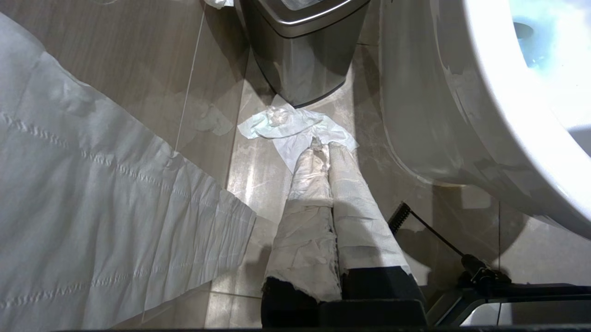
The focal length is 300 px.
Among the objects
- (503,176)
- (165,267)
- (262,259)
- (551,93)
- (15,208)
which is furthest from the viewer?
(262,259)

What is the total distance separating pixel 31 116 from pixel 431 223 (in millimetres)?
715

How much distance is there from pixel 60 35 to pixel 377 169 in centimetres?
61.1

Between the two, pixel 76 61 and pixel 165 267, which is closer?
pixel 165 267

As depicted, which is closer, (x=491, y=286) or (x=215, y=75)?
(x=491, y=286)

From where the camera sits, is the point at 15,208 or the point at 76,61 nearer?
the point at 15,208

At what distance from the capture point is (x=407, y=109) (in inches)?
23.76

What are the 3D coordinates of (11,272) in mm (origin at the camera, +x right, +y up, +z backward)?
(-92, -34, -96)

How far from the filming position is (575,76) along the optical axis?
0.437 meters

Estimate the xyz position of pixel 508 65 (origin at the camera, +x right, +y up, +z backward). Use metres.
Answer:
(0.200, 0.097, -0.274)

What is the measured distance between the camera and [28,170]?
0.321 ft

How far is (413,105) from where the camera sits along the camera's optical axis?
1.889 ft

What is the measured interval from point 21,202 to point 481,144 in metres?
0.361

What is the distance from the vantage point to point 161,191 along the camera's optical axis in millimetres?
187

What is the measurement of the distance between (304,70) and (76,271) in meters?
0.514

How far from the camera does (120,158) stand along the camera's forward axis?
145 mm

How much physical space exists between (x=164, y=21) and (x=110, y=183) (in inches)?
11.61

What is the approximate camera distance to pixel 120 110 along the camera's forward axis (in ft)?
0.440

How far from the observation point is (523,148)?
25.9 cm

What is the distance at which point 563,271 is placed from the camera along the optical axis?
653 mm

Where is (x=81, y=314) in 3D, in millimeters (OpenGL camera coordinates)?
(-94, -64, -130)

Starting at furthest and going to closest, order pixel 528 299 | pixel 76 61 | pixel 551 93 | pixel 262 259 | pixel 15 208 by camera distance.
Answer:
pixel 262 259, pixel 551 93, pixel 528 299, pixel 76 61, pixel 15 208

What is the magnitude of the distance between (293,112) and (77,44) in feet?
1.630
